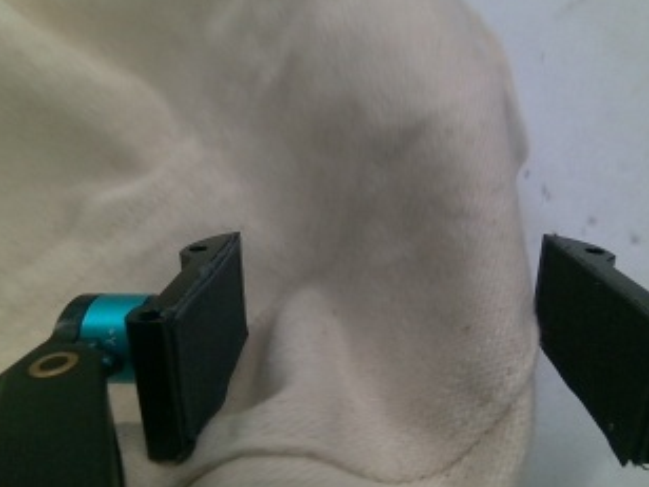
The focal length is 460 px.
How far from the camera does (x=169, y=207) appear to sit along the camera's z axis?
125 mm

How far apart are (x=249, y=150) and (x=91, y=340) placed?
0.207 feet

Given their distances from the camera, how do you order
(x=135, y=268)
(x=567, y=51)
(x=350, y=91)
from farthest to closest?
(x=567, y=51) > (x=135, y=268) > (x=350, y=91)

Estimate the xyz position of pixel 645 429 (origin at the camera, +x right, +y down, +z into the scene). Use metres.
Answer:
(0.050, 0.029, 0.068)

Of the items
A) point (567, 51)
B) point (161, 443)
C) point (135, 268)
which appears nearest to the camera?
point (161, 443)

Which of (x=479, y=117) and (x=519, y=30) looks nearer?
(x=479, y=117)

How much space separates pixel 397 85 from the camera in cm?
8.7

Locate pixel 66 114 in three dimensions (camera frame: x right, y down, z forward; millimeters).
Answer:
(-66, -33, 119)

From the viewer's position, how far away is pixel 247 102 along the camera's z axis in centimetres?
11.9

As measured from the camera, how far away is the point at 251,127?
0.390 feet

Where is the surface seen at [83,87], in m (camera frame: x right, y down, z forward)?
(-0.062, -0.040, 0.120)

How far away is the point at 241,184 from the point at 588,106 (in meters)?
0.14

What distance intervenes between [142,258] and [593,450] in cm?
12.6

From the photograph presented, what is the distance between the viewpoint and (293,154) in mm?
108

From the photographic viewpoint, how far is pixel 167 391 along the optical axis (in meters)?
0.07

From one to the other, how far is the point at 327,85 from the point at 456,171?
3.6 centimetres

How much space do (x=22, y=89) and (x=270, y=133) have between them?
0.199ft

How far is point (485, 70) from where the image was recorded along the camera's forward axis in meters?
0.09

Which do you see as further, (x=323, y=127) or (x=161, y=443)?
(x=323, y=127)

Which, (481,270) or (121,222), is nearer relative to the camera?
(481,270)

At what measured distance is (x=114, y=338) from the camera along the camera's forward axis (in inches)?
2.90

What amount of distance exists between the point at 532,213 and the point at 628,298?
7.6 cm

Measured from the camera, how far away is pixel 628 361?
0.07 metres
